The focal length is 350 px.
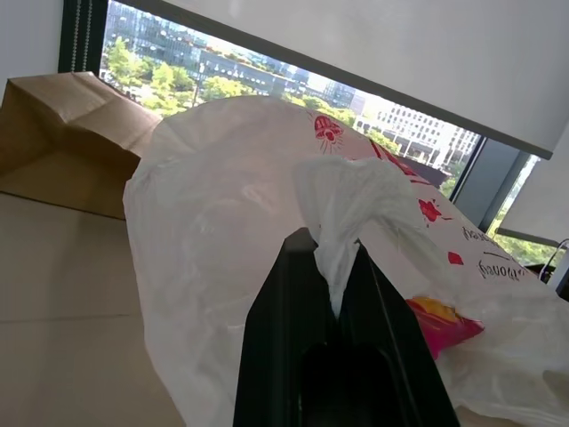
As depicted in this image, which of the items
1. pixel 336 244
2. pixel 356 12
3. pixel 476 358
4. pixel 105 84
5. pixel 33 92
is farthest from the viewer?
pixel 356 12

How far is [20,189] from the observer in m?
0.33

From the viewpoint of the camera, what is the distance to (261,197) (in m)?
0.14

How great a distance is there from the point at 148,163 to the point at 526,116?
998 mm

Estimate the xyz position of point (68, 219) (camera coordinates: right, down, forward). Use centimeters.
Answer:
(-20.1, 0.5, 33.1)

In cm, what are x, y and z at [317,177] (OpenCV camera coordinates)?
(0.8, -0.9, 8.4)

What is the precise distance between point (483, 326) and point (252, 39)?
0.64 metres

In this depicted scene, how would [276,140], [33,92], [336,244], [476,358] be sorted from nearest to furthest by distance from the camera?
[336,244] → [476,358] → [276,140] → [33,92]

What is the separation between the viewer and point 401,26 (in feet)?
2.32

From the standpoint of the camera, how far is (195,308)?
0.11m

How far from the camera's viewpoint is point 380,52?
71.6cm

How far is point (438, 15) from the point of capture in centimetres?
71.9

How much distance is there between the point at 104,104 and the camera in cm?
38.9

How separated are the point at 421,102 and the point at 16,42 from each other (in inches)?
30.13

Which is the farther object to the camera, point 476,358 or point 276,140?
point 276,140

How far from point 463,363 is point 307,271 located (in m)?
0.10

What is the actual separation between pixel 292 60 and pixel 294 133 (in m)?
0.56

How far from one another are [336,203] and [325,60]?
27.00 inches

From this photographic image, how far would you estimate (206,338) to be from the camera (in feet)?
0.33

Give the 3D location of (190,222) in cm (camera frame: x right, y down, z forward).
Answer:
(-3.6, 0.3, 13.8)

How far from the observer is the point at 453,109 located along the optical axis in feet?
2.67

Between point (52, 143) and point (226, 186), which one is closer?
point (226, 186)

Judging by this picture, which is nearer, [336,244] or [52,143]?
[336,244]
